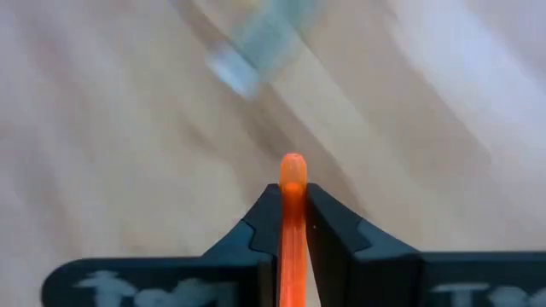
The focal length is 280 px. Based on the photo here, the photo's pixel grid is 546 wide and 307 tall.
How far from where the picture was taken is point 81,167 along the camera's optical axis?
199 mm

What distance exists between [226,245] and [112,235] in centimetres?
16.4

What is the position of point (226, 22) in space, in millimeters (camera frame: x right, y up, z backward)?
(-31, 90, -194)

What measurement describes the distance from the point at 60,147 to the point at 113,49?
8.3 cm

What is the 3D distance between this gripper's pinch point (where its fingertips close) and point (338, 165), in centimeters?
6.7

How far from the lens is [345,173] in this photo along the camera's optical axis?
16.7 centimetres

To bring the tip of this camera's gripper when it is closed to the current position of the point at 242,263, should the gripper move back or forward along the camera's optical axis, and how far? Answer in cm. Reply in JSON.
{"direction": "back", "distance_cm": 7.4}

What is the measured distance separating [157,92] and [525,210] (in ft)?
0.769

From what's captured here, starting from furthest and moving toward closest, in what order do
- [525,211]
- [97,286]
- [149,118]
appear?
[149,118] → [525,211] → [97,286]

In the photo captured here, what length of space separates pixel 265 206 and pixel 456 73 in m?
0.152

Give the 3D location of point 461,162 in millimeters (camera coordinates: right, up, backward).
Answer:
(109, -6, -157)

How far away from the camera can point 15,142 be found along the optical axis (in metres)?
0.211

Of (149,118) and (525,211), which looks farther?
(149,118)

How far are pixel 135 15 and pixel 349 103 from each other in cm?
17.1

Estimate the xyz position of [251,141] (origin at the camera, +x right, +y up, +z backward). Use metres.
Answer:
(-0.013, 0.006, -0.180)

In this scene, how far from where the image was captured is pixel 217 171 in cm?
18.1

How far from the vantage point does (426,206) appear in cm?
15.7

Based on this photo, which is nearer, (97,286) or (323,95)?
(97,286)

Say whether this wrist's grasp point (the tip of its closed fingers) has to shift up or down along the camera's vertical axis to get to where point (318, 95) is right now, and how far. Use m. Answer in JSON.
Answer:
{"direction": "up", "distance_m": 0.054}

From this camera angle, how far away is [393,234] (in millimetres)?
159

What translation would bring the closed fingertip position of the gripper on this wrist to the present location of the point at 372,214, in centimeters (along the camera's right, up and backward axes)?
(4.9, -1.8, -5.3)

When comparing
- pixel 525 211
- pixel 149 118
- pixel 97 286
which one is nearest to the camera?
pixel 97 286

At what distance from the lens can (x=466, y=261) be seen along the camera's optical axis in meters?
0.036

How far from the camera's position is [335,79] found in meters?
0.176

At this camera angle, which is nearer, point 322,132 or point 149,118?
point 322,132

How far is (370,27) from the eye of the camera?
0.176 m

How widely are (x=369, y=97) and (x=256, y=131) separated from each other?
0.074 meters
